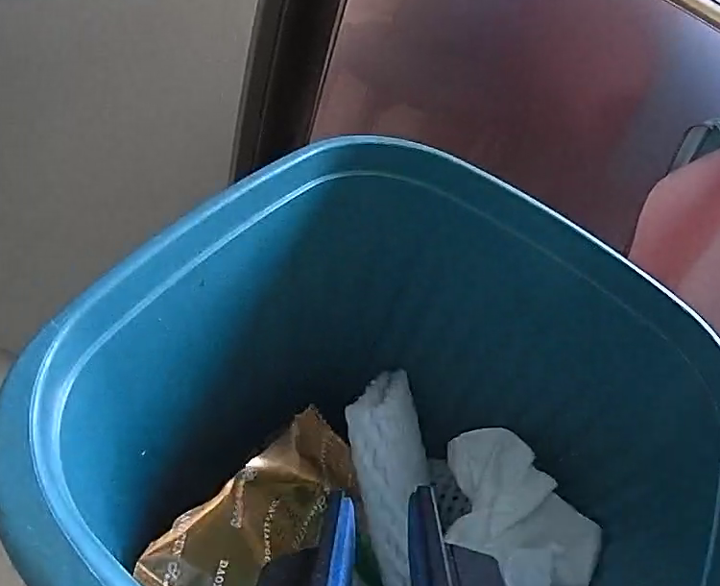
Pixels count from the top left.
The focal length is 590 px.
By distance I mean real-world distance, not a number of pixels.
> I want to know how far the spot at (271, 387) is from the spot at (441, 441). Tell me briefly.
It's about 85 mm.
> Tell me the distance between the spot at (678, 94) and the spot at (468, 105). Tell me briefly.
Approximately 199 mm.
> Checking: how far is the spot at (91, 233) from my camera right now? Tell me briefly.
Maybe 583 mm.
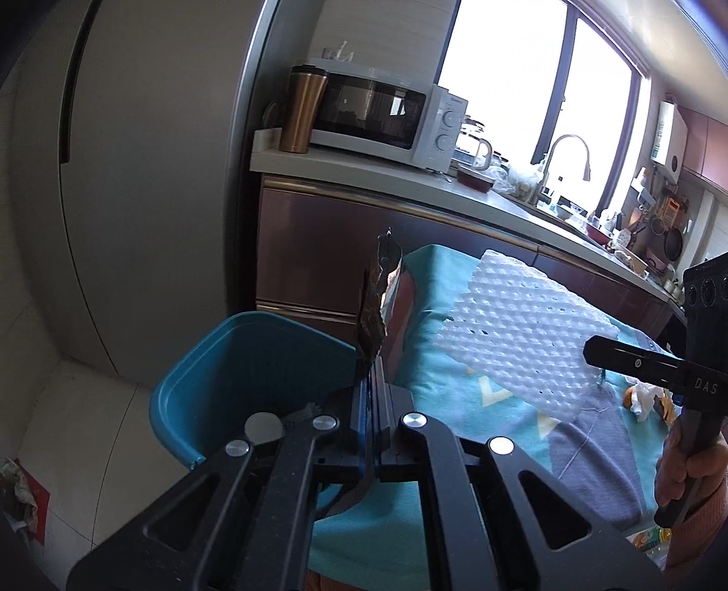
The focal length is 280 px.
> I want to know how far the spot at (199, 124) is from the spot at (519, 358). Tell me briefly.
It's about 544 mm.
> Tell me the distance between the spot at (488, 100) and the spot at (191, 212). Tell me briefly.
Approximately 1313 mm.
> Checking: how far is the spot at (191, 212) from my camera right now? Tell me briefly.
Maybe 441 mm.
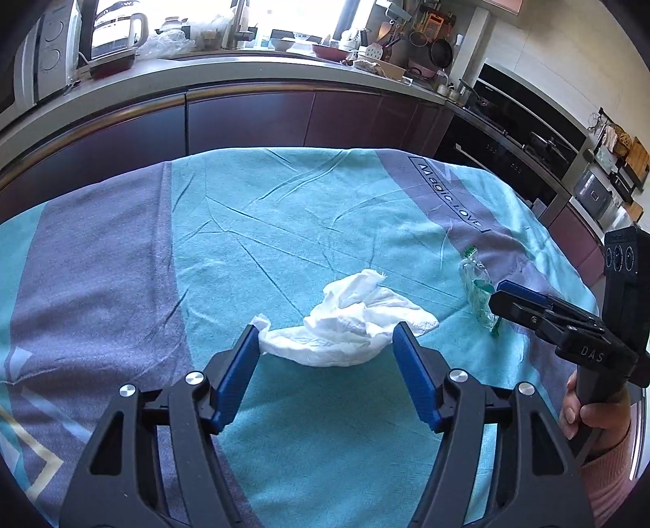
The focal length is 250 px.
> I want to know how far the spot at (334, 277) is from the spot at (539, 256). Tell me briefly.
It's about 364 mm.
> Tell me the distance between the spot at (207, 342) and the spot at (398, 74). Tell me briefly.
Approximately 1137 mm.
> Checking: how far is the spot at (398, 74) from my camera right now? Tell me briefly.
Maybe 801 mm.
